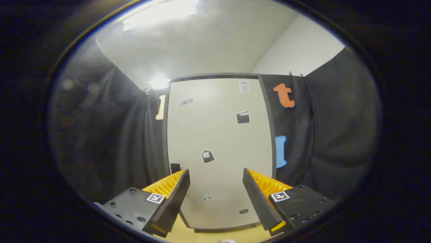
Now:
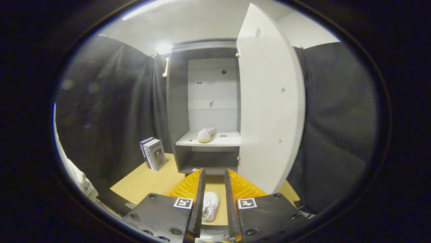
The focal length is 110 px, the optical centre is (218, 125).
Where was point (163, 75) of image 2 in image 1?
[157, 117]
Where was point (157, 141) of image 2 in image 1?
hidden
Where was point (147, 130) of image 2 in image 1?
[139, 175]
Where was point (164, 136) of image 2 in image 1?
hidden
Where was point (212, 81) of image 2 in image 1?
hidden
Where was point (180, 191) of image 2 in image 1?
on the gripper
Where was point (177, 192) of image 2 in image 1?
on the gripper
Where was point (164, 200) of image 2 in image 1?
on the gripper
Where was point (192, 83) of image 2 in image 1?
hidden
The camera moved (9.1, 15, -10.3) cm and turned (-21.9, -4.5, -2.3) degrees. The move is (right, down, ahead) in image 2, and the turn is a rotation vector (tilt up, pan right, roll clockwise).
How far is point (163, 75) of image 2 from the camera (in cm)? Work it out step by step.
Match in image 1: (157, 117)
Lens distortion: too large to triangulate
Estimated depth ≈ 98.6 cm
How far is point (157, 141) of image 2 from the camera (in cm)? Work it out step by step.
Match in image 1: hidden, so can't triangulate
Estimated depth ≈ 73.4 cm
